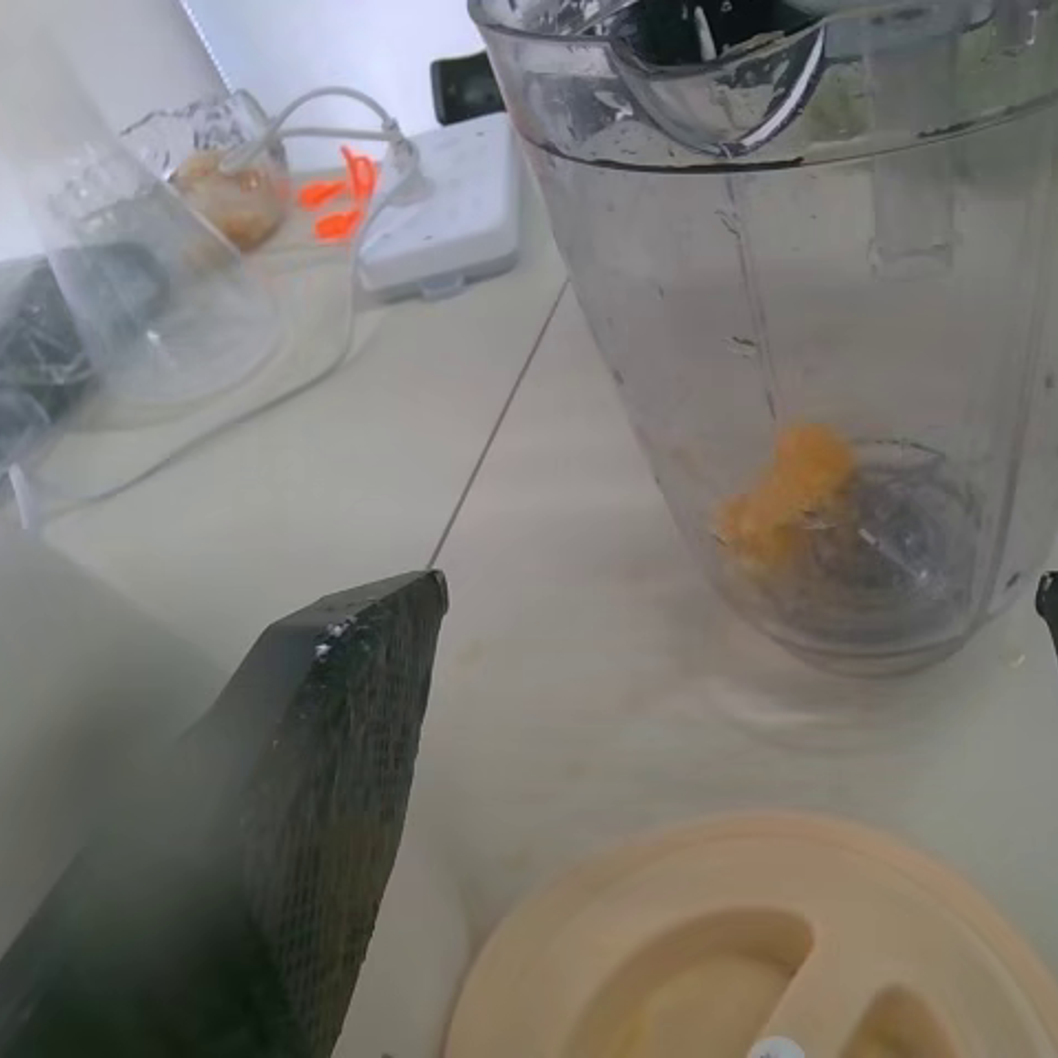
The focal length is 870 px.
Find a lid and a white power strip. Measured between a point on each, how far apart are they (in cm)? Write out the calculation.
Lid: pixel (743, 935), depth ≈ 18.4 cm
White power strip: pixel (450, 241), depth ≈ 45.2 cm
Gap in the image plane ≈ 27.0 cm
Depth gap = 45.2 − 18.4 = 26.8 cm
Total distance = √(gap in the image plane² + depth gap²) = √(27.0² + 26.8²) = 38.0 cm
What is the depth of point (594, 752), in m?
0.244
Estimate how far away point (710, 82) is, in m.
0.115
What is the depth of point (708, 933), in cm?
18.4
